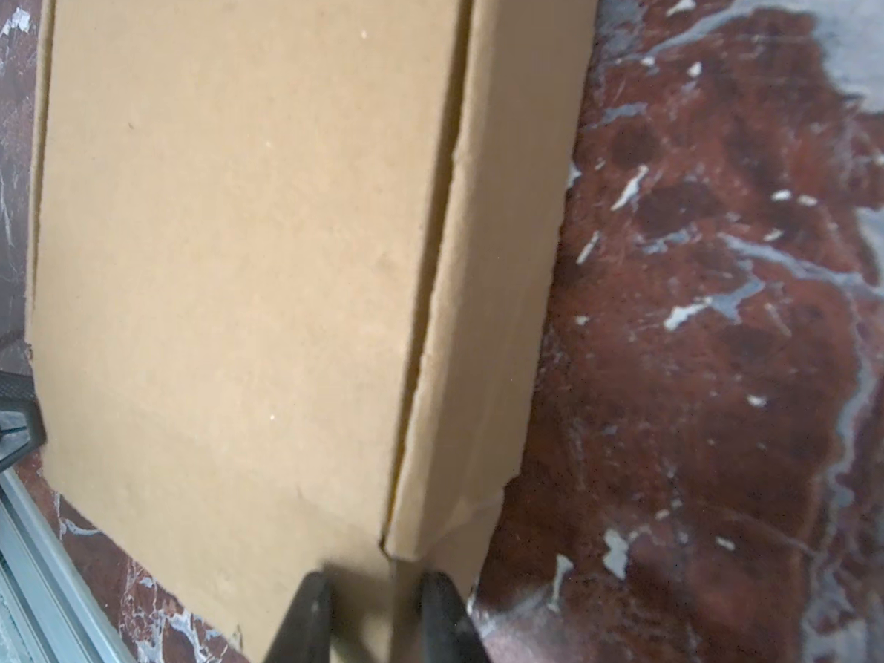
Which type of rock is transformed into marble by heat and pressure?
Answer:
Limestone
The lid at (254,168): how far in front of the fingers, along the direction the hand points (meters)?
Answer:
0.041 meters
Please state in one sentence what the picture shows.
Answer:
The picture shows a close view of a closed cardboard box on a marbled surface, with dark gripper fingertips near one of its corners.
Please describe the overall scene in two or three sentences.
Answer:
A plain brown cardboard box rests on a reddish-brown marbled surface with grey and white veining. Two dark gripper fingertips appear at the bottom edge, in front of a corner of the box. At the left edge there are a dark object and a pale, ridged, metallic-looking strip.
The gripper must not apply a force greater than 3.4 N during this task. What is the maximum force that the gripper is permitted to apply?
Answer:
The gripper is permitted to apply a maximum force of 3.4 N.
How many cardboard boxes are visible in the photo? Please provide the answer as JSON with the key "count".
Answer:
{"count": 1}
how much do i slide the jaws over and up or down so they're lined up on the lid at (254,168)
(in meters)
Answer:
Left: 0.022 meters, up: 0.065 meters
